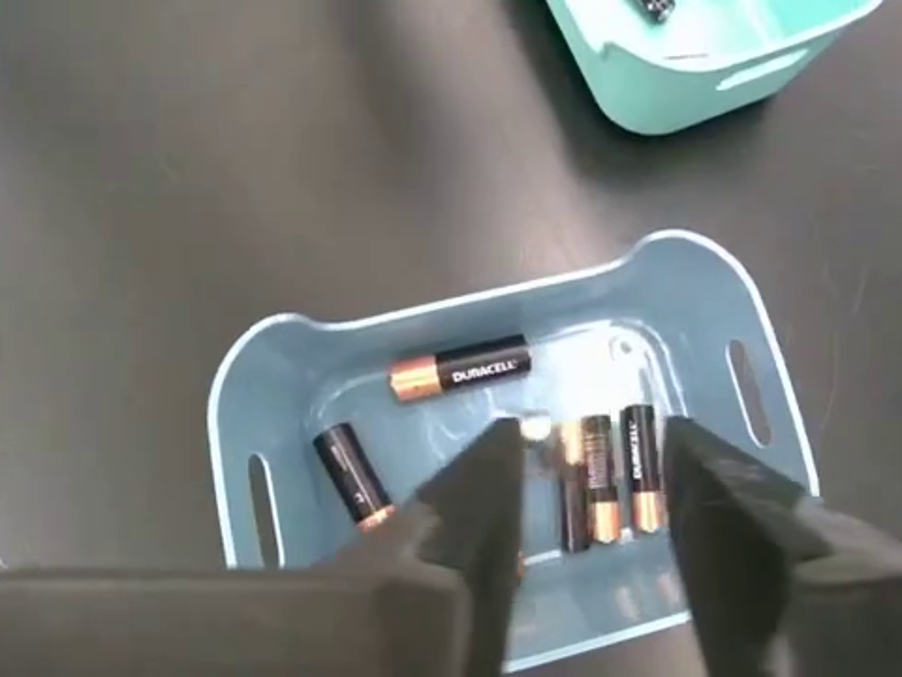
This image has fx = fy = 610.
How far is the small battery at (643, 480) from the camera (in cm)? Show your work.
Actual size ~ 4.3 cm
Edges: (635, 404), (649, 533)
Apparent size = sqrt((649 - 635)**2 + (533 - 404)**2) = 130 px
Depth = focal length * actual size / apparent size = 610 * 4.3 / 130 = 20.2 cm
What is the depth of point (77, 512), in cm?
21.0
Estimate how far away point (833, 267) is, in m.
0.238
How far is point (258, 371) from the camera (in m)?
0.185
